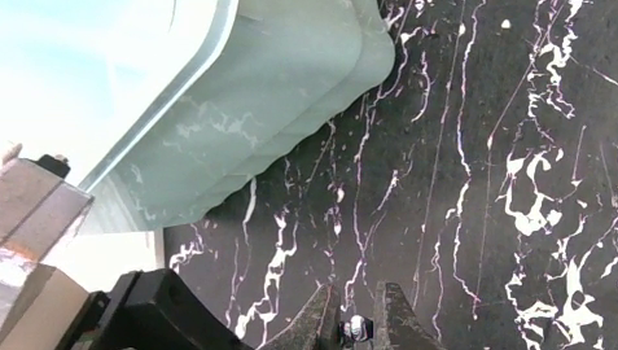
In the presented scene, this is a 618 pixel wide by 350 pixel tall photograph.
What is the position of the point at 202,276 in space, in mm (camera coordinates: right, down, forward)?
(-88, 86, 482)

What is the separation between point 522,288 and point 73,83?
0.391 metres

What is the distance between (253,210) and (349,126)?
113 millimetres

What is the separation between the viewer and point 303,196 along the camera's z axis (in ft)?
1.297

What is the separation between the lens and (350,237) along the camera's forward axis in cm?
36.2

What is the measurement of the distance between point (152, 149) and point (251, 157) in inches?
3.28

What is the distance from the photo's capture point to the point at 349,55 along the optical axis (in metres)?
0.298

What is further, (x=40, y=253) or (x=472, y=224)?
(x=472, y=224)

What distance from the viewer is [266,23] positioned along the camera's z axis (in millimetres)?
248

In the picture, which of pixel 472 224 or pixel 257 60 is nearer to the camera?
pixel 257 60

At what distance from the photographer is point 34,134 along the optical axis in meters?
0.449

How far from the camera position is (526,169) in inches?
10.81

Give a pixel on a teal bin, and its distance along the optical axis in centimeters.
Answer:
(279, 68), 27.8 centimeters

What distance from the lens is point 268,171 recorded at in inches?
16.70

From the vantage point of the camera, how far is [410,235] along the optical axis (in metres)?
0.326

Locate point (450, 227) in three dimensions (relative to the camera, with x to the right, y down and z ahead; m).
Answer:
(0.079, 0.029, 0.306)

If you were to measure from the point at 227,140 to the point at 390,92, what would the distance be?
10.1 centimetres
